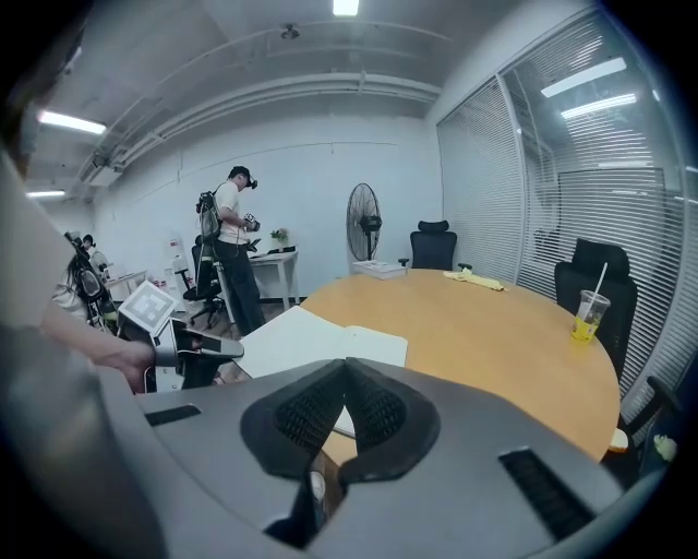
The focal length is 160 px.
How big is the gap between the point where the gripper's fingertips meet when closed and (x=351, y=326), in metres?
0.266

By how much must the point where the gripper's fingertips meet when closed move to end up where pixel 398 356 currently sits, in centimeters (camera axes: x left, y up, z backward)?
(-10.1, -9.6, -17.1)

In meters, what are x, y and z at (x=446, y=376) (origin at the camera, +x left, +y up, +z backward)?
(-0.167, -0.170, -0.228)

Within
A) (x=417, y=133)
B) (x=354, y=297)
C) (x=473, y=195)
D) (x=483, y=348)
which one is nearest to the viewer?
(x=483, y=348)

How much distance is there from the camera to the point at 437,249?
64.46 inches

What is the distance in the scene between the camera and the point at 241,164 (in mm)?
1750

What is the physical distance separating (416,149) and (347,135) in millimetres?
933

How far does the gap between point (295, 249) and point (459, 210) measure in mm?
2021

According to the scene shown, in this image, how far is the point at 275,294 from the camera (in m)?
2.294

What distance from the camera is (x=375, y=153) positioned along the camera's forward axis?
1838 millimetres

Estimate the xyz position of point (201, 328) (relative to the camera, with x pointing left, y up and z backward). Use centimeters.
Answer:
(185.5, -66.7, -162.6)

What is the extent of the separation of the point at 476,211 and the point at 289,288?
2.409 meters

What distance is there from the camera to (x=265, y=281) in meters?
2.237

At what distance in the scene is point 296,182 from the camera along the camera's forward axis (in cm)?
189.7

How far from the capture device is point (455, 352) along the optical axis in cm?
27.9

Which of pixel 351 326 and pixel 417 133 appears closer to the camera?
pixel 351 326

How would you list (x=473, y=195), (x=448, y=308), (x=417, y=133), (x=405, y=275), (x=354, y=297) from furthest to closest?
(x=417, y=133)
(x=473, y=195)
(x=405, y=275)
(x=354, y=297)
(x=448, y=308)

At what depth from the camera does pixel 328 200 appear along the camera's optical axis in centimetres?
198.1

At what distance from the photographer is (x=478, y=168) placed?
1.134 meters

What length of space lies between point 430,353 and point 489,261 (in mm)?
1452

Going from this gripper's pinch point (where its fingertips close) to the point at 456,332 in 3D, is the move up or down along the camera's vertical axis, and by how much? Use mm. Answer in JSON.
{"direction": "down", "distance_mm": 82}

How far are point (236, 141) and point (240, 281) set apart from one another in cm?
206.7

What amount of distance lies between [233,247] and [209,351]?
128.2cm

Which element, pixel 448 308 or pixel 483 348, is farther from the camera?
pixel 448 308

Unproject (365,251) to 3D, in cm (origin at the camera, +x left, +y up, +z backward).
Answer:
(-19.9, 25.9, -176.2)

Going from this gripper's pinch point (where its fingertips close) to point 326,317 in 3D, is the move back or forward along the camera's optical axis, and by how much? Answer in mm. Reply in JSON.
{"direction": "forward", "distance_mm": 342}

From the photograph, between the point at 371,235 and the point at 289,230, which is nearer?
the point at 371,235
